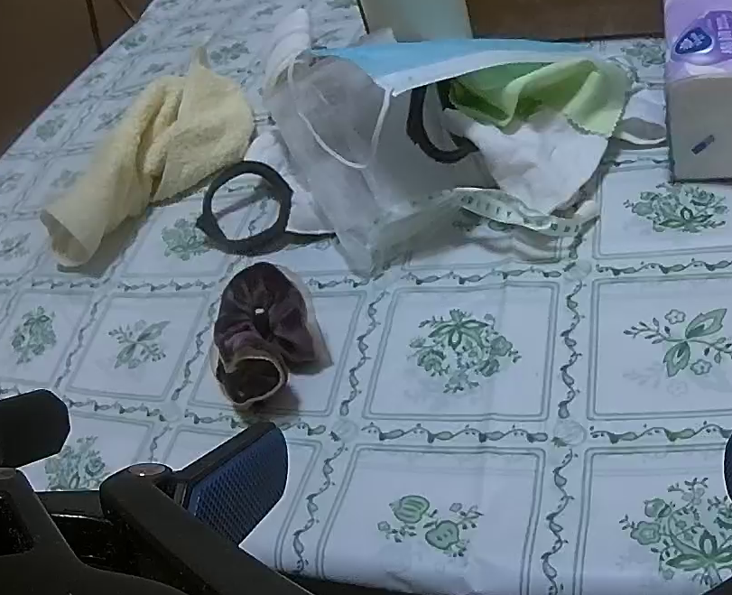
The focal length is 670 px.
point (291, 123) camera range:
405 millimeters
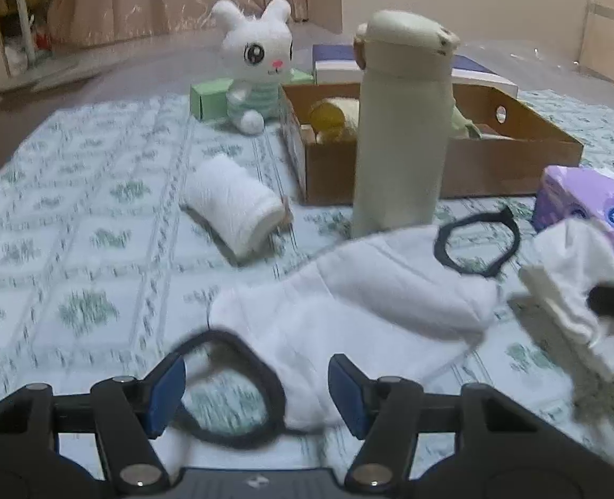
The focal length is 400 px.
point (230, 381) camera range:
215 millimeters
